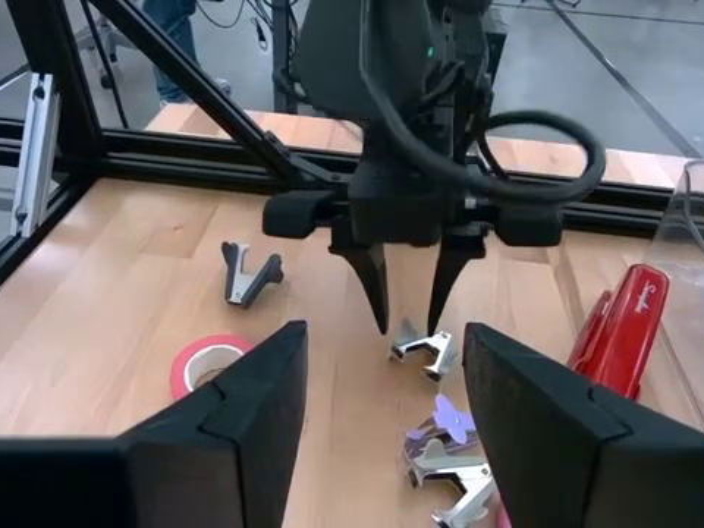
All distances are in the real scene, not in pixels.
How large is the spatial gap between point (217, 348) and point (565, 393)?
0.282 metres

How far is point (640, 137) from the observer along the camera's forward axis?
2.521 metres

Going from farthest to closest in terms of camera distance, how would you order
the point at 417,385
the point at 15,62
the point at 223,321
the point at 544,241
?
the point at 15,62
the point at 223,321
the point at 417,385
the point at 544,241

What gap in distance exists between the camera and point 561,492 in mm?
68

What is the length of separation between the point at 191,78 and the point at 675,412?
0.469 metres

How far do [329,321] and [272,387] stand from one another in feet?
1.007

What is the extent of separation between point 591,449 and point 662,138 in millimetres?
3024

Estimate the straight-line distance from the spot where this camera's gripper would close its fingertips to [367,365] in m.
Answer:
0.247

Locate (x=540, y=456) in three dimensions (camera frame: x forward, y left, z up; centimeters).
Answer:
(7.3, -2.9, -3.0)

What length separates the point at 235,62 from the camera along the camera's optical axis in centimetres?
258.6

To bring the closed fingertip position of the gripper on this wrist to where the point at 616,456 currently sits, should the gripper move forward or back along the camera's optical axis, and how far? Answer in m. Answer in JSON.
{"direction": "back", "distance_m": 0.053}

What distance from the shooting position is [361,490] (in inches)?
11.16

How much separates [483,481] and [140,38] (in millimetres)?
431

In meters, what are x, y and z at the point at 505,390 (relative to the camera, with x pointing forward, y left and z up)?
(0.084, -0.027, -0.022)

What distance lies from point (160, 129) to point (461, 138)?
1.448ft

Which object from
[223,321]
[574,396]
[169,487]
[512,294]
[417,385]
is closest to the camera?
[169,487]

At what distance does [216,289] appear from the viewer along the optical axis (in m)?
0.394

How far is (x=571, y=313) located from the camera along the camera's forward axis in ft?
1.325

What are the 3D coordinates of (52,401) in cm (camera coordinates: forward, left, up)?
(31.0, 19.9, -9.1)

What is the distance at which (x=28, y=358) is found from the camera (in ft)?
1.091

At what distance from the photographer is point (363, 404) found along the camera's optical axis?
1.072ft

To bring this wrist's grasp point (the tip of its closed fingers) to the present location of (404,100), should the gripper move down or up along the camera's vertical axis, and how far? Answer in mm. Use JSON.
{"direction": "up", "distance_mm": 95}

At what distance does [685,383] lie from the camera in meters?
0.357

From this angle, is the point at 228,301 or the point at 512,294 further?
the point at 512,294

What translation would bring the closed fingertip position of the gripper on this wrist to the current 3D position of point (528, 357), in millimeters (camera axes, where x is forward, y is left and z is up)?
(-24, -22, 1)

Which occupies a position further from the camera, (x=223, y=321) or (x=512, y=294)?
(x=512, y=294)
